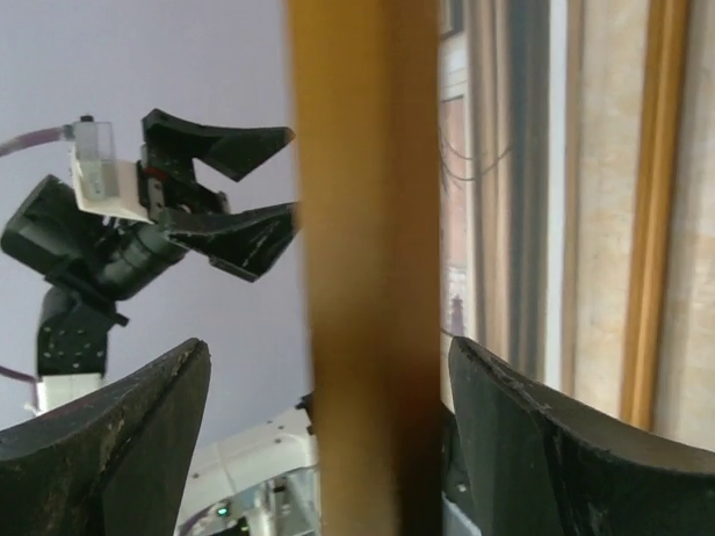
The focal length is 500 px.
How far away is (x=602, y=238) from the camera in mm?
391

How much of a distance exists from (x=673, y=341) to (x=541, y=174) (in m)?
0.167

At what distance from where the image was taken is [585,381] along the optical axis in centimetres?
42.2

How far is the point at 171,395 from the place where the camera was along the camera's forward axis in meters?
0.109

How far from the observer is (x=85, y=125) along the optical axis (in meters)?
0.330

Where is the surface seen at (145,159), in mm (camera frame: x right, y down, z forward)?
(-167, -85, 390)

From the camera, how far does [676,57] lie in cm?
32.6

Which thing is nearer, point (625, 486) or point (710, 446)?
point (625, 486)

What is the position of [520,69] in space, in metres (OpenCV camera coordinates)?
(0.142, -0.173, 0.441)

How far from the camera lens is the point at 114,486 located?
0.267 ft

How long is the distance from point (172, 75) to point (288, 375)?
559mm

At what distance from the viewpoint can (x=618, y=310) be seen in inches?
15.25

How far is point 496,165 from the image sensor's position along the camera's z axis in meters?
0.483

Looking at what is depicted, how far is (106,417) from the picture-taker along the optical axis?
0.082 metres

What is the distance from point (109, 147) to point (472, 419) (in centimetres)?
32.3

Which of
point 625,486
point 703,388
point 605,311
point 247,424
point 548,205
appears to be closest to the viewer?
point 625,486

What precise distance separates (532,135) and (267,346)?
25.09 inches

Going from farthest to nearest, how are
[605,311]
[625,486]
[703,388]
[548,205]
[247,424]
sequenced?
[247,424], [548,205], [605,311], [703,388], [625,486]

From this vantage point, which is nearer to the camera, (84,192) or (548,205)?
(84,192)

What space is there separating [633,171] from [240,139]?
0.311 m

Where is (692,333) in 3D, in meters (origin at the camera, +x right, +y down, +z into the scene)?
(0.224, 0.044, 0.338)

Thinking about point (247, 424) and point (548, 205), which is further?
point (247, 424)

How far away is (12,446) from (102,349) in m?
0.415
